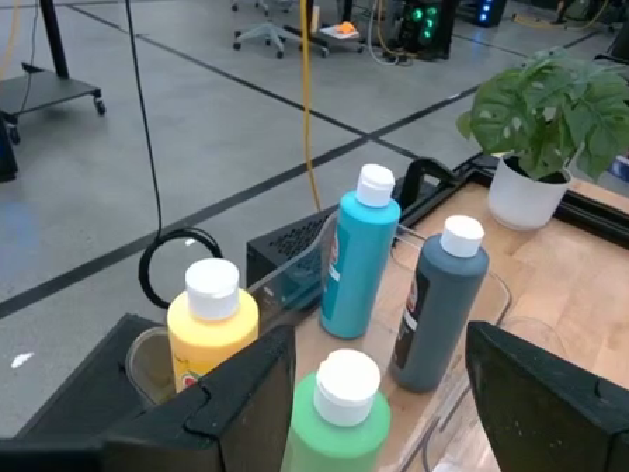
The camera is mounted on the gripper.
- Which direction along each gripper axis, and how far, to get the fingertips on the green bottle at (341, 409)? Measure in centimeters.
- The fingertips will meet the green bottle at (341, 409) after a gripper-frame move of 0.7 centimeters to the left, 7.4 centimeters down and 6.7 centimeters forward.
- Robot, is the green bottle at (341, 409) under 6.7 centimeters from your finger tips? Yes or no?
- no
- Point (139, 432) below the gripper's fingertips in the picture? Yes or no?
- Yes.
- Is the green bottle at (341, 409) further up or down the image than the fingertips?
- In the image, the green bottle at (341, 409) appears further down.
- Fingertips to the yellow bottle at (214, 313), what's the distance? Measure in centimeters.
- 14.8 centimeters from the fingertips.
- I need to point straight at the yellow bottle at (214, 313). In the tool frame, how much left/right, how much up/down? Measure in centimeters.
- Shift 7.4 centimeters to the left and 5.4 centimeters down.
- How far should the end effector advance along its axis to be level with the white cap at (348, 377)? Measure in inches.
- The white cap at (348, 377) is 2.8 inches ahead.
